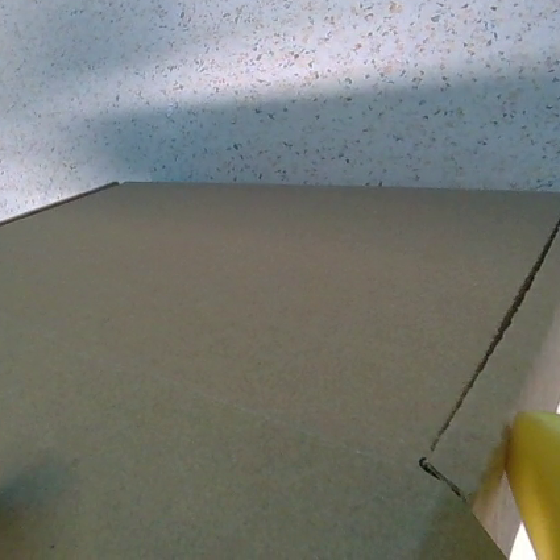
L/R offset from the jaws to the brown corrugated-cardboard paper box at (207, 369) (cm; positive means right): -0.8
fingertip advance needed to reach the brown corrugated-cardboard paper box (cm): 2.6
